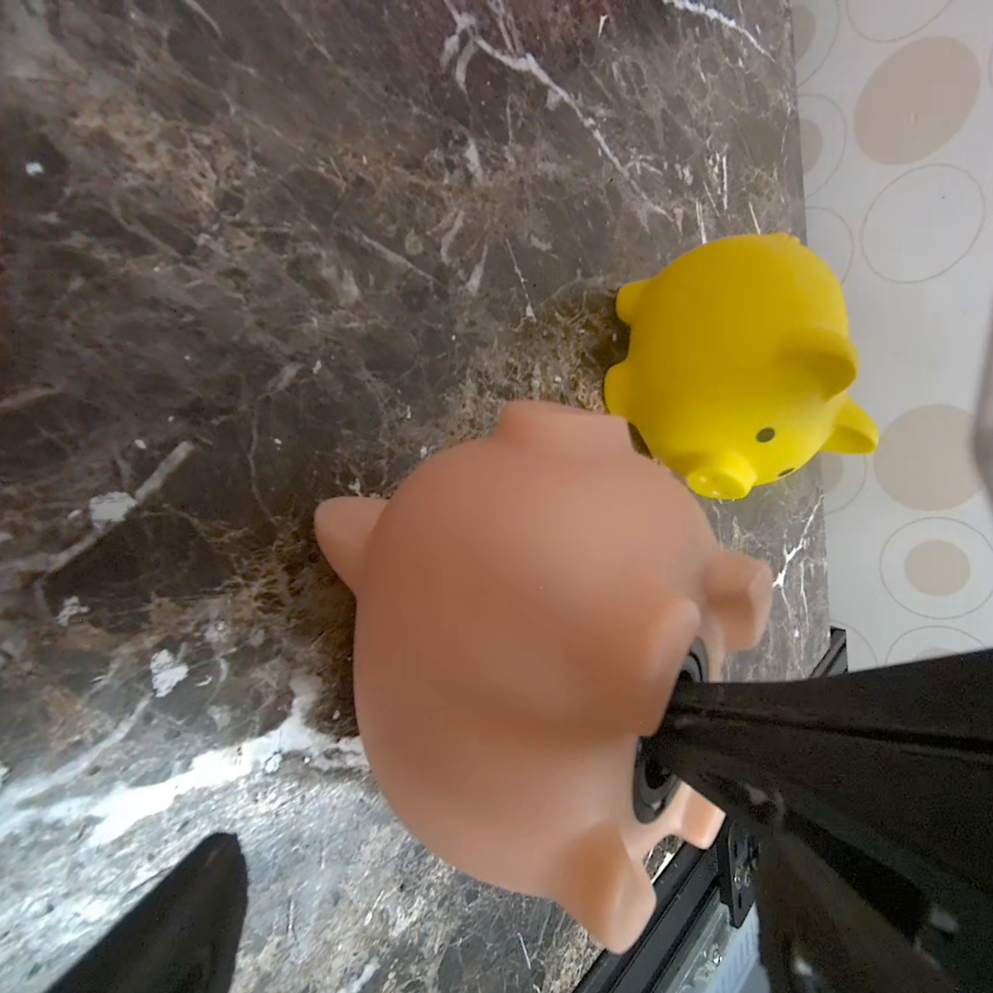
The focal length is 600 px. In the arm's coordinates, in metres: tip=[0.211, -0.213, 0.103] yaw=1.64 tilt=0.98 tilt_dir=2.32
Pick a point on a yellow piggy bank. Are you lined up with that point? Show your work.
Yellow piggy bank: pixel (733, 378)
Where the gripper would land if lowered vertically: (226, 754)
Offset right in the picture: about 0.181 m
Offset up in the picture: about 0.124 m
Picture right, in the arm's axes = (cos(yaw), sin(yaw)) = (cos(1.64), sin(1.64)) = (-0.069, 0.998)
Picture up, in the arm's axes = (-sin(yaw), cos(yaw)) = (-0.998, -0.069)
Move = offset right * picture right + offset up * picture up = 0.181 * (-0.069, 0.998) + 0.124 * (-0.998, -0.069) = (-0.136, 0.172) m
Goal = tip + move = (0.211, -0.213) + (-0.136, 0.172) = (0.075, -0.041) m
Distance to move = sqrt((-0.136)^2 + 0.172^2) = 0.219 m
Lined up (within 0.02 m)? 0.219 >= 0.02, so no
